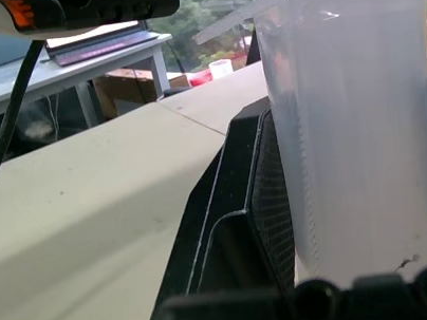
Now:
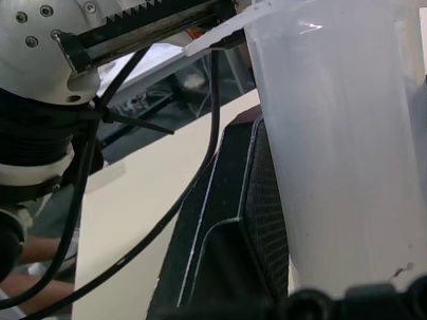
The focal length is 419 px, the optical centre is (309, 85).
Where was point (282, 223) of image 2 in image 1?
on the gripper
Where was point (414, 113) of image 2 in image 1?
moved
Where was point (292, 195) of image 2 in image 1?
moved
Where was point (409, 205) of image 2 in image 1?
moved
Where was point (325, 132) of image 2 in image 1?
moved
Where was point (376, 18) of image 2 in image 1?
moved
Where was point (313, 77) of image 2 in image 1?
moved
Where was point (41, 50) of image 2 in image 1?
out of view
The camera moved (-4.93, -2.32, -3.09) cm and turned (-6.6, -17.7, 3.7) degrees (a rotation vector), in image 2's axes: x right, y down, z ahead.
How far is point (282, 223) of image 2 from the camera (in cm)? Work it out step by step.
Match in image 1: it moves with the camera, so can't triangulate
Depth ≈ 8.1 cm
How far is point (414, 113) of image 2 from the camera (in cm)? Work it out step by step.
Match in image 1: it moved, so can't triangulate
Depth ≈ 7.8 cm
